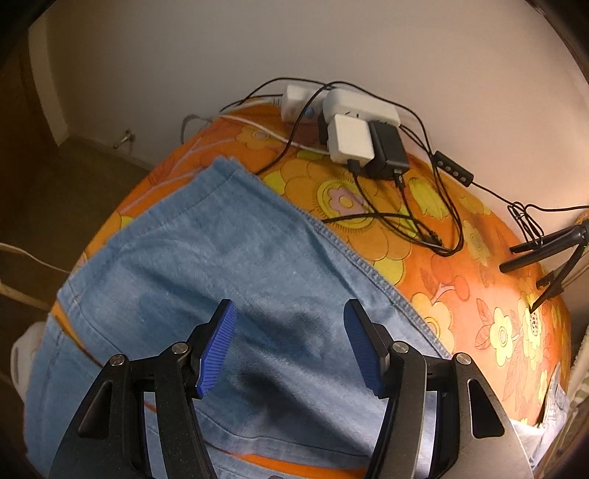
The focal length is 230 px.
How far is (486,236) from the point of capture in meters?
0.247

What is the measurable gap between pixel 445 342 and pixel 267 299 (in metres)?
0.164

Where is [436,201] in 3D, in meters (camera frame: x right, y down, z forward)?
(0.191, -0.055, 0.254)

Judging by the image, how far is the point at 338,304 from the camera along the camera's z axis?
154 mm

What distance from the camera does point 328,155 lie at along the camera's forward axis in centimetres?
25.4

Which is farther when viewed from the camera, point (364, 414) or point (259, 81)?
point (259, 81)

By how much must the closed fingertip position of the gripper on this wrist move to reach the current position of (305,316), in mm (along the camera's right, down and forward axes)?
(9, 12, 11)

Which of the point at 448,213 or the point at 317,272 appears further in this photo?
the point at 448,213

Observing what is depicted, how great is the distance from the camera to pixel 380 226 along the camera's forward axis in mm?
212

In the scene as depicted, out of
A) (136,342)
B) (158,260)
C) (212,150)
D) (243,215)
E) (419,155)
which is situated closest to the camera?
(136,342)

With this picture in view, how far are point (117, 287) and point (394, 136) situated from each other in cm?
30.2

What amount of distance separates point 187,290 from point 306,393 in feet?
0.338

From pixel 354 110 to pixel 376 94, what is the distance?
0.086m

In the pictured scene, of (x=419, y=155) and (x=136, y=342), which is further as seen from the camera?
(x=419, y=155)

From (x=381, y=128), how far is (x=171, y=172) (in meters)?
0.236

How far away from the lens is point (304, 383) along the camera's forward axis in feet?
0.416

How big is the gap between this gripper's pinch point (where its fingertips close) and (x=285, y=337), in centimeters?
2.6

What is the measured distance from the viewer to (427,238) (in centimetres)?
21.5

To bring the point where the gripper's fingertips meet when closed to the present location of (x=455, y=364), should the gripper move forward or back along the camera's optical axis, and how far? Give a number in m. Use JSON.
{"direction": "back", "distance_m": 0.072}

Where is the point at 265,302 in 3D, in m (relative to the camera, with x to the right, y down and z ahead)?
(-0.017, 0.038, 0.144)

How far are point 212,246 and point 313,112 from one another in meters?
0.205

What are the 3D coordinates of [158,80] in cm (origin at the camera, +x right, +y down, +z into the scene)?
(-28.6, -34.8, 33.2)

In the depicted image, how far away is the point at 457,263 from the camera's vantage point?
20.8 cm

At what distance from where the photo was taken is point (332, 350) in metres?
0.136

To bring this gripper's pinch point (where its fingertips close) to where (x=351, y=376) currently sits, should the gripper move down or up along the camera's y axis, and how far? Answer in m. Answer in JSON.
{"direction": "down", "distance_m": 0.054}

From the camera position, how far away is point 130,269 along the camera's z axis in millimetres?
134

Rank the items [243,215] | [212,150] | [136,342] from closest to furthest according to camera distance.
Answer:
[136,342] < [243,215] < [212,150]
